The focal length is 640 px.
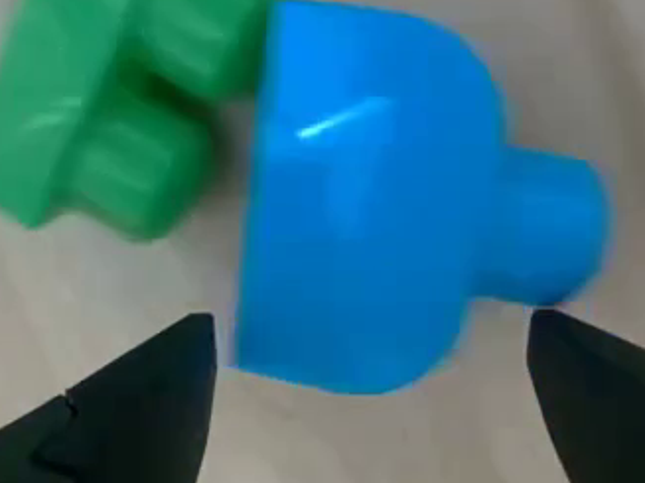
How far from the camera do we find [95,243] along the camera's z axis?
0.15 meters

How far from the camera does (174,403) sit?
85 mm

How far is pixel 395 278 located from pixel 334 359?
18 millimetres

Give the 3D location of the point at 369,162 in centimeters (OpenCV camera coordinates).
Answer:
(0.7, -1.2, 9.9)

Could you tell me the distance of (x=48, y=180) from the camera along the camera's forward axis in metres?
0.12

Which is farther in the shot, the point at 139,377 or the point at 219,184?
the point at 219,184

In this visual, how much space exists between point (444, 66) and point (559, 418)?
0.06m

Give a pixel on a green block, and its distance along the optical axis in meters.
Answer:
[105, 115], 0.113 meters

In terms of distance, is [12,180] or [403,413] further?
[403,413]

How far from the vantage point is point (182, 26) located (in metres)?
0.10

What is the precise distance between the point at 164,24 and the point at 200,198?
0.04 meters

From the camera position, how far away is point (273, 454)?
0.503ft

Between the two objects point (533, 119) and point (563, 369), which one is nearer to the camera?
point (563, 369)

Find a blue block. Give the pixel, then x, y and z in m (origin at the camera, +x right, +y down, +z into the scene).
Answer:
(371,227), at (0.008, -0.002, 0.102)

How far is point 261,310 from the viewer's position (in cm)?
10.8

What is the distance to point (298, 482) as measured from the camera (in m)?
0.15

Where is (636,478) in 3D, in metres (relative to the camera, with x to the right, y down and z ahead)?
(0.038, 0.029, 0.078)

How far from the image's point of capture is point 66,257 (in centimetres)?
15.0
